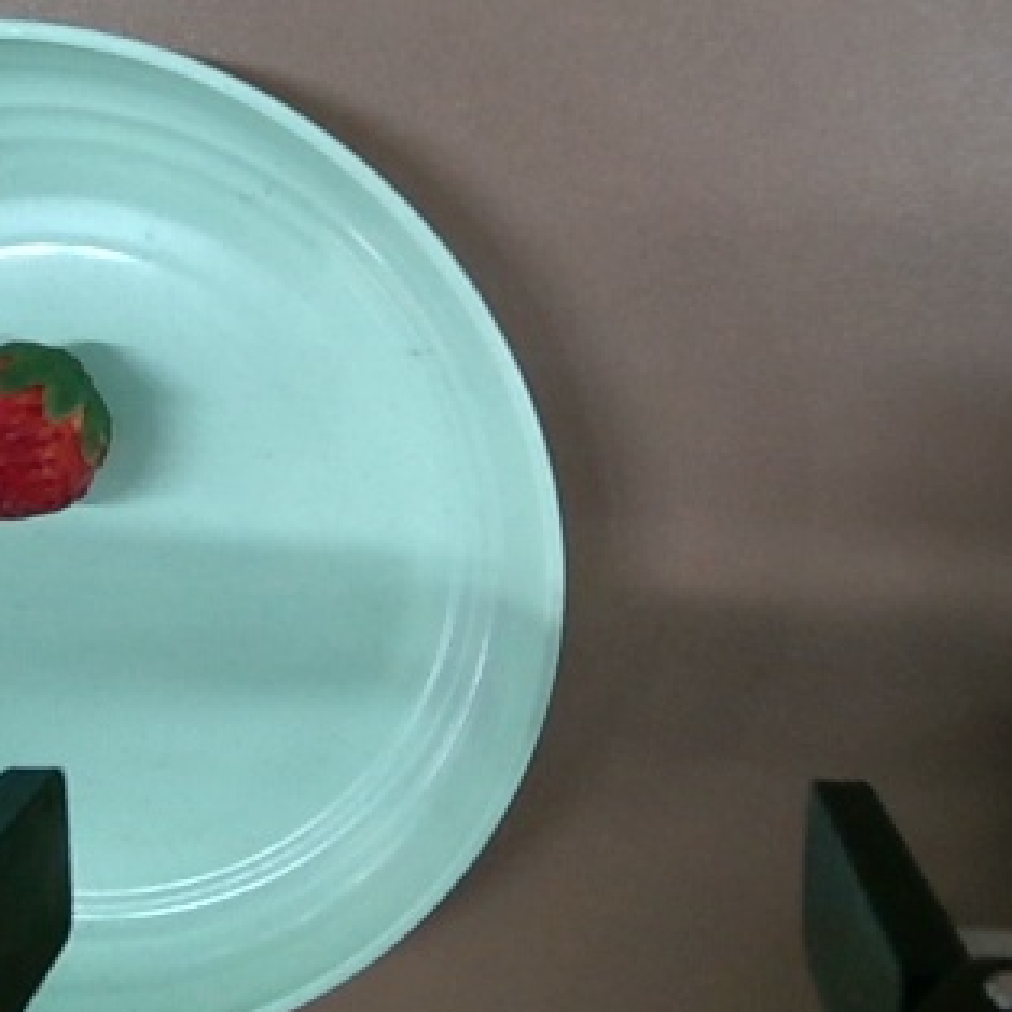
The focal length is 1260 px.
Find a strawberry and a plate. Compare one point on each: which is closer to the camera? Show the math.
Strawberry: at (14, 441), depth ~ 21.8 cm
Plate: at (282, 645), depth ~ 25.2 cm
Compare the depths: 21.8 < 25.2
Answer: strawberry
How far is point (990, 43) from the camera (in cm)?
23.5
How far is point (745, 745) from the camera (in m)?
0.260
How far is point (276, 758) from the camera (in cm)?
25.6
